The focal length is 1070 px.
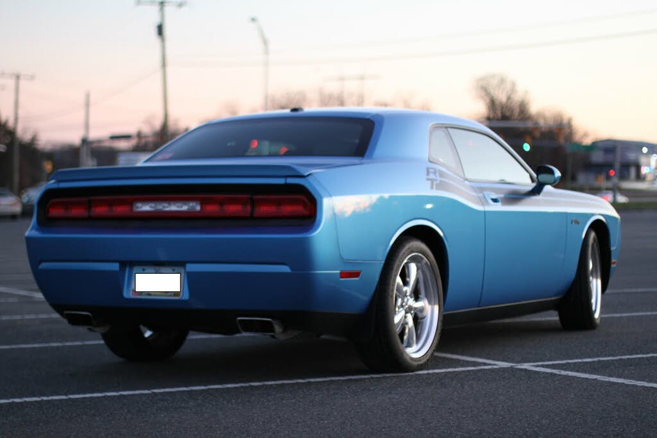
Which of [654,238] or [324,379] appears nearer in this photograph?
[324,379]

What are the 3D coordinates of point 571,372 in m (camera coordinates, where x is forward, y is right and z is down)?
(5.98, 1.36, 0.86)

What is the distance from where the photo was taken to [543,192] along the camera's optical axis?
770cm

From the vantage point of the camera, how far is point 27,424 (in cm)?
467

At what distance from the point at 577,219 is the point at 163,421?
4.34m

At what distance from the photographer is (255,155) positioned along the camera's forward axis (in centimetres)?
653

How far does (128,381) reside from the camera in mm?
5930

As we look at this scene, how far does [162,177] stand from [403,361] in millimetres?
1660

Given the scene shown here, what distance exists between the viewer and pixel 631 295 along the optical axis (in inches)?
432

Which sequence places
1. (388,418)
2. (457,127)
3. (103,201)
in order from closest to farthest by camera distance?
(388,418), (103,201), (457,127)

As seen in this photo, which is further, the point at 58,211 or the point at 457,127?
the point at 457,127

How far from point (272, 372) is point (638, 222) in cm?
3644

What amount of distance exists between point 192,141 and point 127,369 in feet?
5.05

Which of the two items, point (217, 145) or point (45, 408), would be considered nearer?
point (45, 408)

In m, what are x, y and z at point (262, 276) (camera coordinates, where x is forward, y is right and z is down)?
(5.32, -0.33, 0.28)

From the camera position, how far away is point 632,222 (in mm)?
40531

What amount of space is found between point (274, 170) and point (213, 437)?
1524 millimetres

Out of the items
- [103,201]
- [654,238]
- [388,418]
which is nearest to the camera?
[388,418]

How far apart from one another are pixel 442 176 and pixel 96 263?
6.95 feet

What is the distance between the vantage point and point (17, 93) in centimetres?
7362

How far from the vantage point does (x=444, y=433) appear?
4371mm

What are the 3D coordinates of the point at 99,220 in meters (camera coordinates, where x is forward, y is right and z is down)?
(5.77, -1.24, 0.01)

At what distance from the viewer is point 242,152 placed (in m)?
6.59
